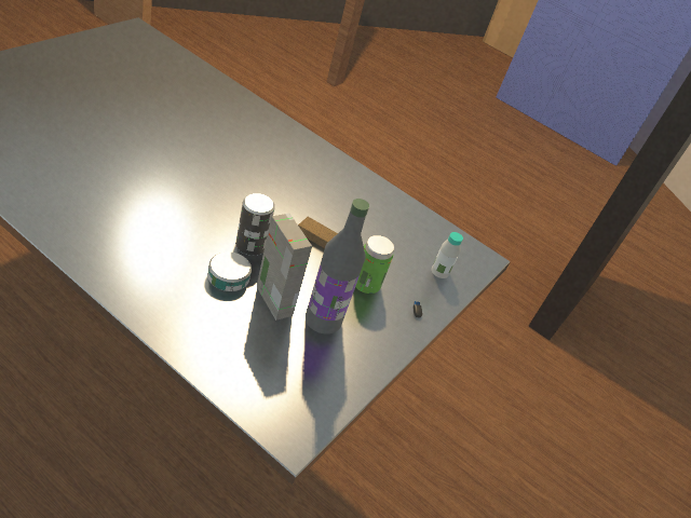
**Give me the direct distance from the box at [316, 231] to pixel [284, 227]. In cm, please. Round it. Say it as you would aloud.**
twenty-eight centimetres

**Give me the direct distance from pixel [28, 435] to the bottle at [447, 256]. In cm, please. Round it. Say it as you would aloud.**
one hundred twenty-eight centimetres

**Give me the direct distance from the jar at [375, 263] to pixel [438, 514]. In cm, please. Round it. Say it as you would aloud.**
one hundred one centimetres

